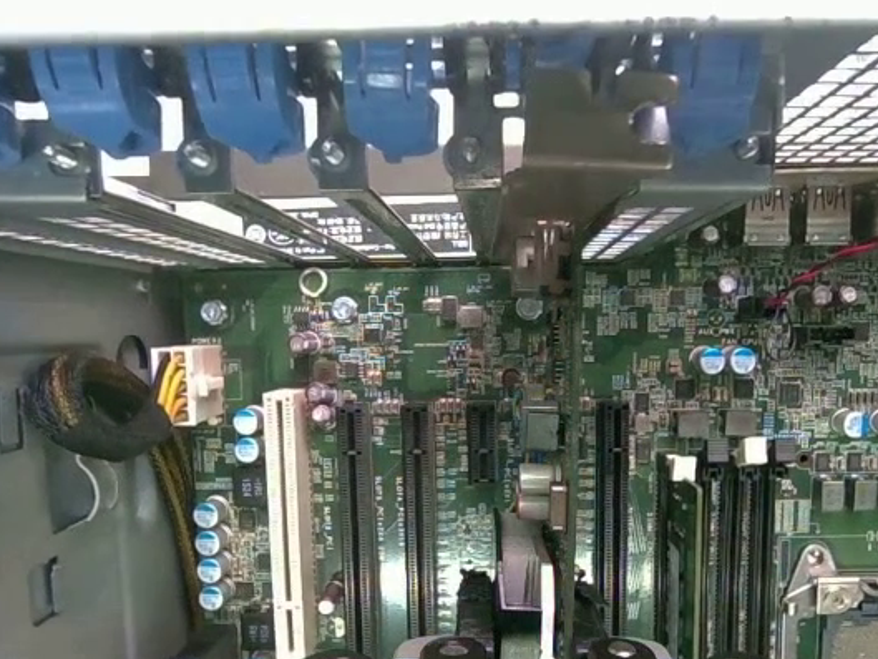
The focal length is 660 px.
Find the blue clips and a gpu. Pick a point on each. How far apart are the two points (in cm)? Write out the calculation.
Blue clips: pixel (239, 92), depth ≈ 8.3 cm
Gpu: pixel (528, 571), depth ≈ 13.6 cm
Difference across the image ≈ 8.5 cm
Depth difference = 13.6 − 8.3 = 5.3 cm
Distance = √(difference across the image² + depth difference²) = √(8.5² + 5.3²) = 10.0 cm
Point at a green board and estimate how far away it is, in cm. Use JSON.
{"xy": [463, 354], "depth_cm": 20.8}
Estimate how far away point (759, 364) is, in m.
0.207
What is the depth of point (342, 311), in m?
0.205
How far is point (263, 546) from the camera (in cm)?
21.4
